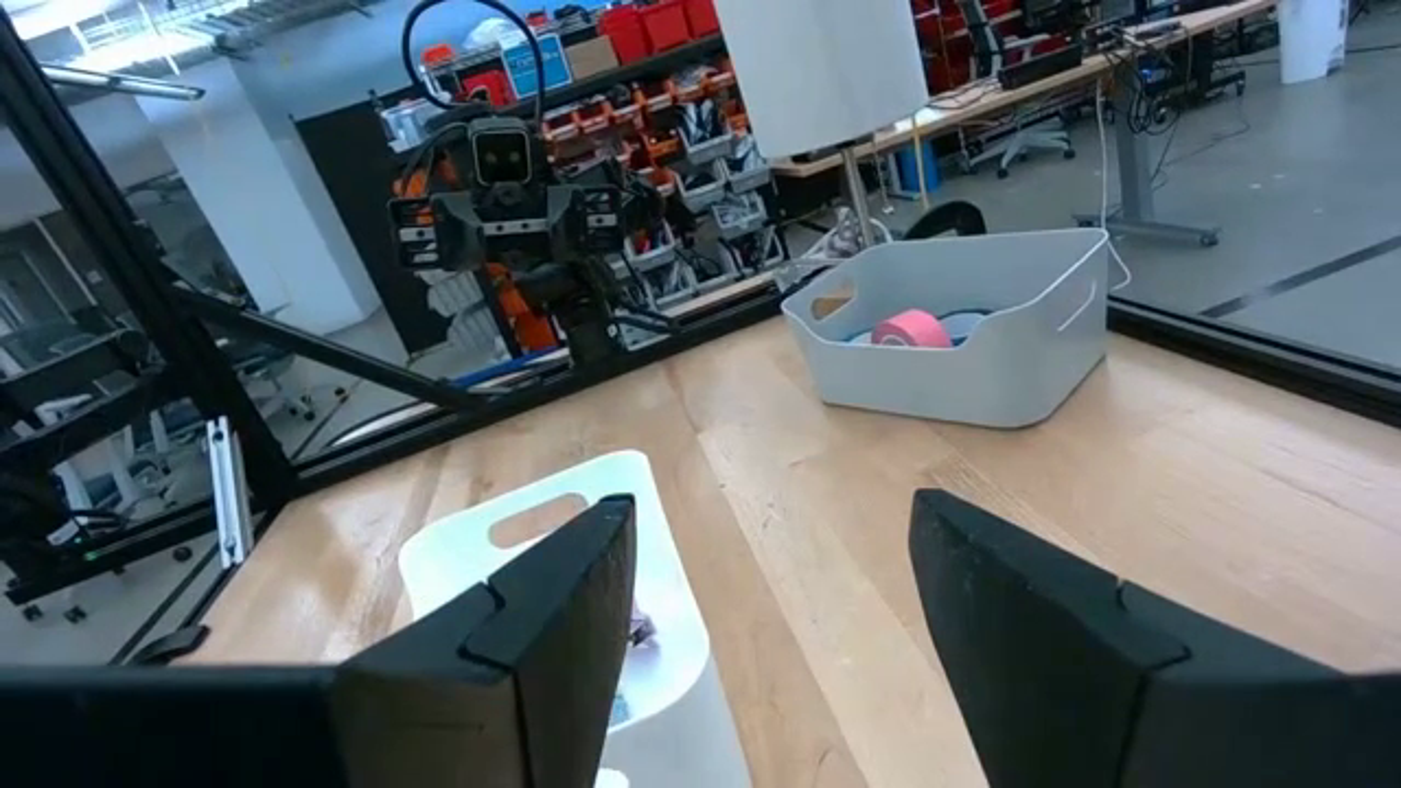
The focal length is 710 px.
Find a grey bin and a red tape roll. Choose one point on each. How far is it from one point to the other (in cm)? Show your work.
Grey bin: at (994, 381), depth ≈ 43.2 cm
Red tape roll: at (911, 329), depth ≈ 46.9 cm
Offset across the image ≈ 5.4 cm
Depth offset = 46.9 - 43.2 = 3.7 cm
Total distance = √(offset across the image² + depth offset²) = √(5.4² + 3.7²) = 6.5 cm
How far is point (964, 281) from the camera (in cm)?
55.7
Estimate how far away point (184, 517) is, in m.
0.740
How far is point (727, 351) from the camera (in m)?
0.727
